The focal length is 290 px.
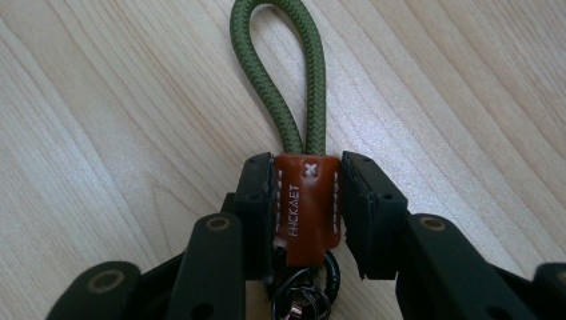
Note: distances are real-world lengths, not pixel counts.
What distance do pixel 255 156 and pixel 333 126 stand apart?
3.4 centimetres

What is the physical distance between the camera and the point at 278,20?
0.114 metres

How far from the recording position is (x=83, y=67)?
0.115m

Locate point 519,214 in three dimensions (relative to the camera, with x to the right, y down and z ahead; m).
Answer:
(0.091, 0.021, 0.110)

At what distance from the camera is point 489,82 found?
0.366ft

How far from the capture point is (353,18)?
0.372 feet

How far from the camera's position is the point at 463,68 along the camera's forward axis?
112 millimetres

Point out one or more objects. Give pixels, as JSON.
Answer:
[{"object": "dark metal ring", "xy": [303, 291]}]

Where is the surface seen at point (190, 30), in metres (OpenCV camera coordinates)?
(-0.037, -0.052, 0.115)

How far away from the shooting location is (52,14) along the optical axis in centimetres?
11.6

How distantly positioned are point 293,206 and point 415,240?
0.035 m

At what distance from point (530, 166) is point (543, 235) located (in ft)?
0.088

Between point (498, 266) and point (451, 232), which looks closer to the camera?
point (451, 232)

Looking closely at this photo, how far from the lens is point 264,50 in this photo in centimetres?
11.4

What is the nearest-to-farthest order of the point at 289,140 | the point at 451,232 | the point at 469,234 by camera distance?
1. the point at 451,232
2. the point at 289,140
3. the point at 469,234

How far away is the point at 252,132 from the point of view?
0.113 meters
